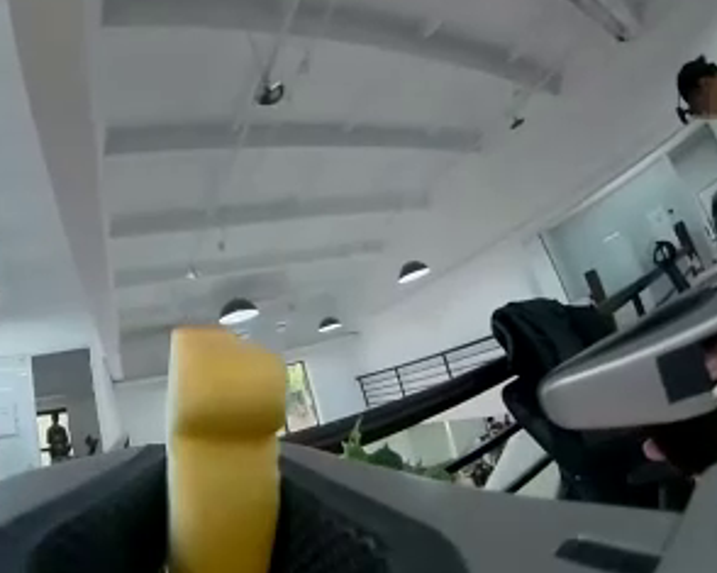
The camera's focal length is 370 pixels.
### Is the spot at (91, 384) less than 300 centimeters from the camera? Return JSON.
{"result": false}

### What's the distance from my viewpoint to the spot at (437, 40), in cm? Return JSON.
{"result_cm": 349.6}

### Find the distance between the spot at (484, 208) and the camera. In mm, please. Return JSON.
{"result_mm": 6864}

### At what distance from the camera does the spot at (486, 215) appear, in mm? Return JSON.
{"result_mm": 6888}

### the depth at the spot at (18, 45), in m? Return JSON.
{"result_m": 0.583}

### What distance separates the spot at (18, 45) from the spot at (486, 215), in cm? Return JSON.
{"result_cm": 707.1}

